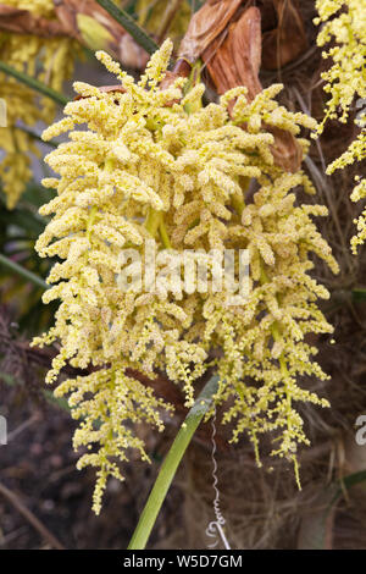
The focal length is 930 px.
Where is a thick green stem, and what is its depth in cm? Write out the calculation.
Location: (172, 464)
Endpoints: (132, 548), (214, 376)
Span in the image = √((214 − 132)² + (548 − 376)²) = 191 px
Real span ≈ 15.2 cm
Distance = focal length × real span / span in the image = 930 × 15.2 / 191 = 74.0 cm
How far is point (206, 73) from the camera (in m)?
0.814
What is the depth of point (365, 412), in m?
0.919
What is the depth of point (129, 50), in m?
0.901
